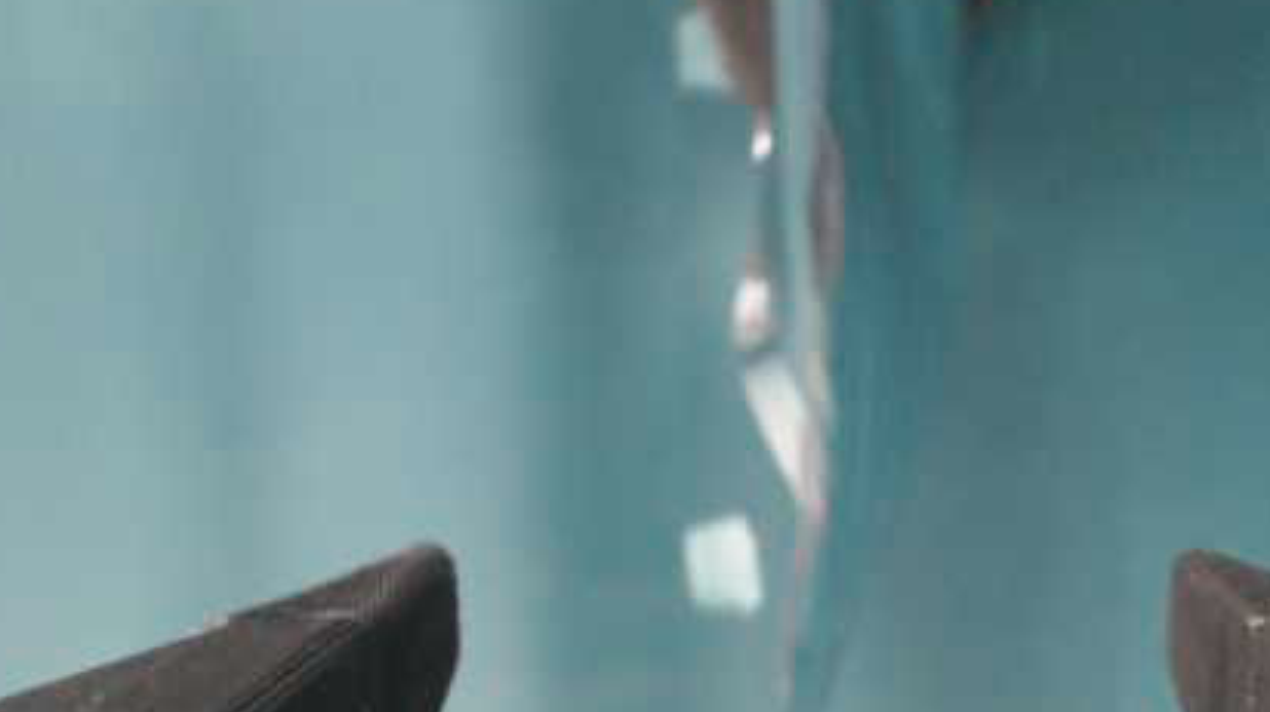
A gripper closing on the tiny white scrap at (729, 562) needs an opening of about 1.4 cm.
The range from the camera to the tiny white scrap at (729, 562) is 36.0 cm.
